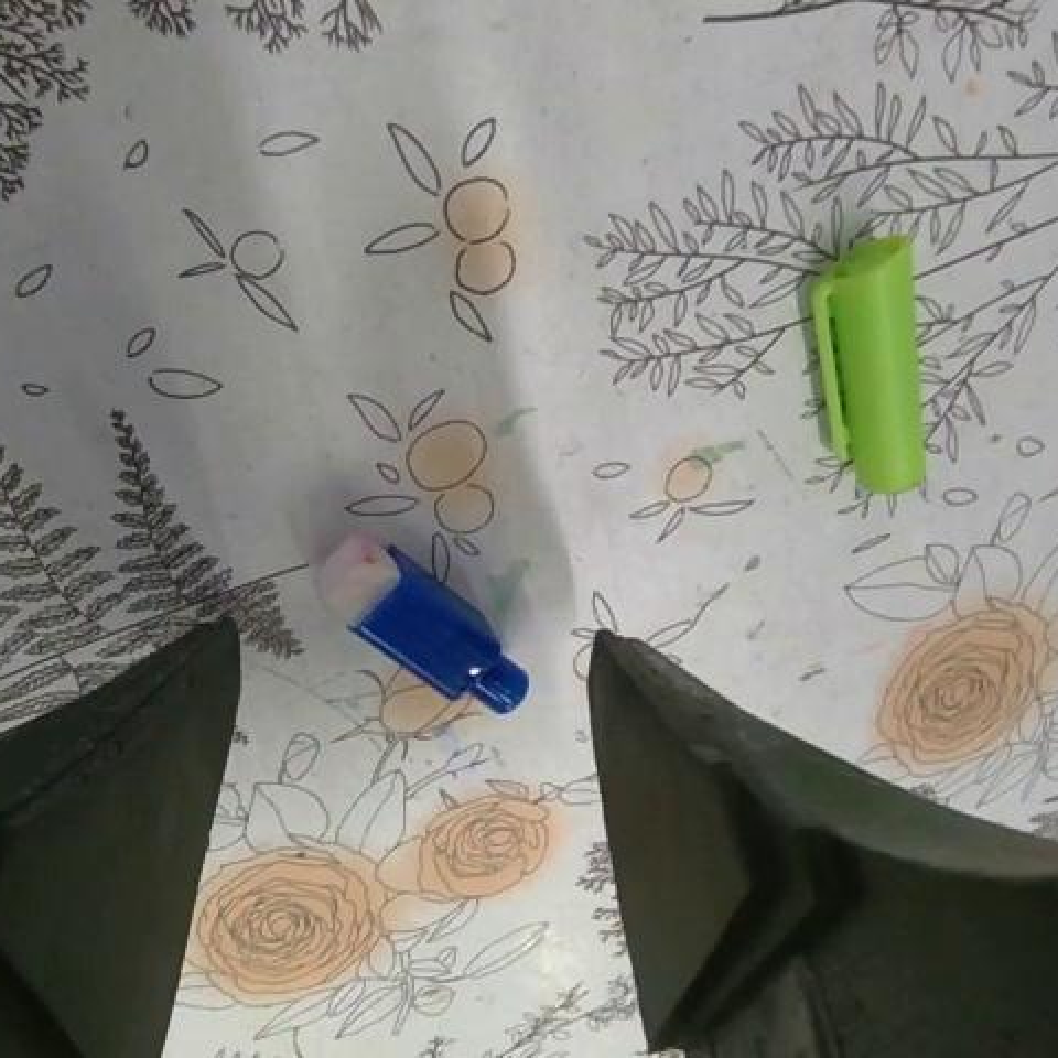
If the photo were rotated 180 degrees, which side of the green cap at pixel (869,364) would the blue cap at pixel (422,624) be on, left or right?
Right.
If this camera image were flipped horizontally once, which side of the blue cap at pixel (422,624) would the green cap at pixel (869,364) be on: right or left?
Left.
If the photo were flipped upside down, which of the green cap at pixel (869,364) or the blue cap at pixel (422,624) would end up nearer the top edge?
The blue cap.
